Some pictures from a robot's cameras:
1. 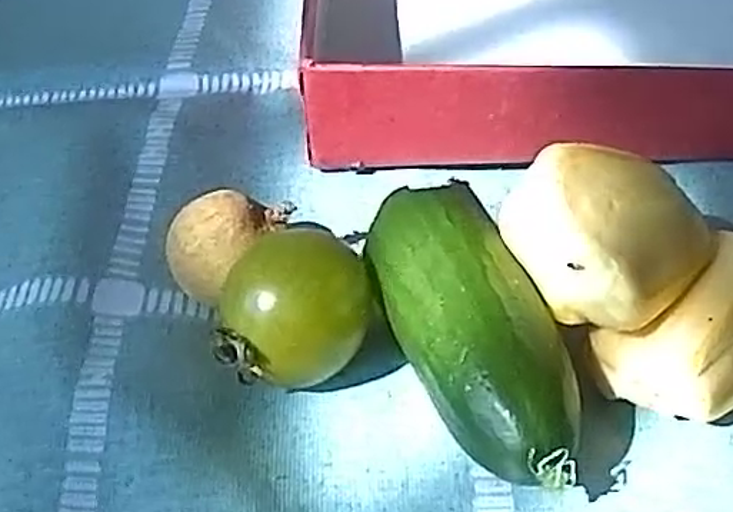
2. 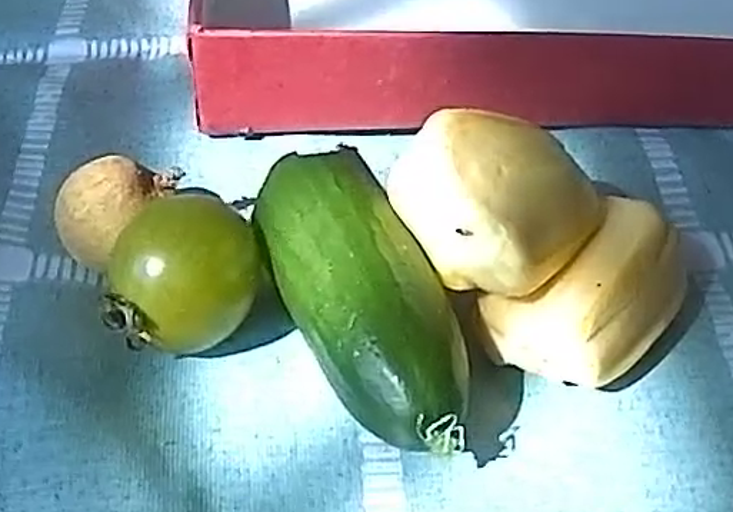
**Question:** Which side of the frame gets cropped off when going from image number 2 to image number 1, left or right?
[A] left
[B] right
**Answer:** B

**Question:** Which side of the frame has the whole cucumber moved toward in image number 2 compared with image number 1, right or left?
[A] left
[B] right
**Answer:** A

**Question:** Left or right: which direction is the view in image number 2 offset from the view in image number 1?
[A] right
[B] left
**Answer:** A

